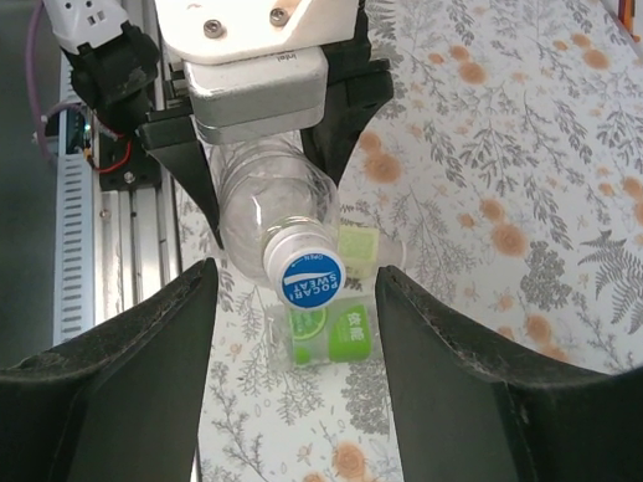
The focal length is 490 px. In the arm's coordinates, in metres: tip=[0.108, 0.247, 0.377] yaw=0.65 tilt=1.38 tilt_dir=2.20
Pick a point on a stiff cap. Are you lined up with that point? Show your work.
Stiff cap: pixel (310, 278)
Where the gripper would land if lowered straight down: (268, 416)
Offset right in the picture ≈ 0.008 m
Offset up in the picture ≈ 0.014 m
Picture right, in the arm's axes = (cos(yaw), sin(yaw)) = (cos(0.65), sin(0.65)) = (0.796, 0.605)
Picture up, in the arm's axes = (-sin(yaw), cos(yaw)) = (-0.605, 0.796)
Move = offset right * picture right + offset up * picture up = 0.008 * (0.796, 0.605) + 0.014 * (-0.605, 0.796) = (-0.002, 0.016) m
Target = tip + move = (0.108, 0.247) + (-0.002, 0.016) = (0.106, 0.263) m
Distance to move = sqrt((-0.002)^2 + 0.016^2) = 0.016 m
Lined up (within 0.02 m)? 0.016 < 0.02, so yes
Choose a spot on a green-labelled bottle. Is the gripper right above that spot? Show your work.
Green-labelled bottle: pixel (330, 337)
Where the gripper would land if lowered straight down: (268, 416)
Offset right in the picture ≈ 0.054 m
Offset up in the picture ≈ 0.063 m
Picture right, in the arm's axes = (cos(yaw), sin(yaw)) = (cos(0.65), sin(0.65)) = (0.796, 0.605)
Picture up, in the arm's axes = (-sin(yaw), cos(yaw)) = (-0.605, 0.796)
Move = offset right * picture right + offset up * picture up = 0.054 * (0.796, 0.605) + 0.063 * (-0.605, 0.796) = (0.005, 0.083) m
Target = tip + move = (0.108, 0.247) + (0.005, 0.083) = (0.113, 0.330) m
Distance to move = sqrt(0.005^2 + 0.083^2) = 0.083 m
Lined up (within 0.02 m)? 0.083 >= 0.02, so no
